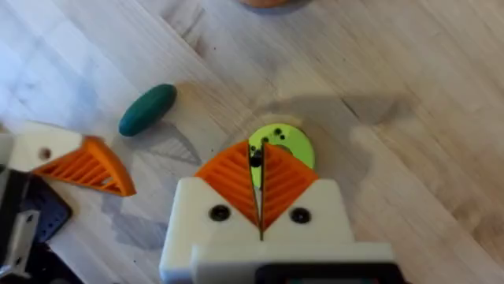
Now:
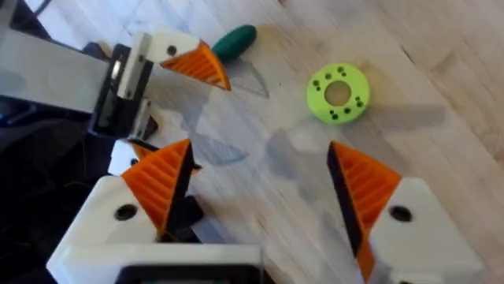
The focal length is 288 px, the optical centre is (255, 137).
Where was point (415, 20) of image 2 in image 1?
[353, 69]
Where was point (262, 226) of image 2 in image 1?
out of view
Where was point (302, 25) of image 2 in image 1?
[228, 80]
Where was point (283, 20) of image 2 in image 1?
[205, 75]
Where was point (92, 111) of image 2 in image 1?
out of view
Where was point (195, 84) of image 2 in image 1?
hidden
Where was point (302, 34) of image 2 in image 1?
[229, 90]
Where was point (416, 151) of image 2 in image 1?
[372, 213]
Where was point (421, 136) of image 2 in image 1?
[375, 195]
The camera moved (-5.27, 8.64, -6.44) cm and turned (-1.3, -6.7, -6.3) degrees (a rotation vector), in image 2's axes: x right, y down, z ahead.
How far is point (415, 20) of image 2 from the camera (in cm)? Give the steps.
Match in image 1: (353, 69)
Lens distortion: small
With the camera's turn undone = (353, 69) rotated by (1.3, 6.7, 6.3) degrees = (401, 72)
Parallax in y = 72 − 20 = 52 px
Pixels from centre = 72 − 137 = -65 px
Depth = (focal length × move down − pixels from centre × move ahead) / parallax = (288 × 8.64 − (-65) × (-6.44)) / 52 = (2488.32 − 418.6) / 52 = 2069.72 / 52 = 39.8 cm
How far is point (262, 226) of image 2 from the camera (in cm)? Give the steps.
Match in image 1: out of view, so can't triangulate
Estimated depth ≈ 48.7 cm
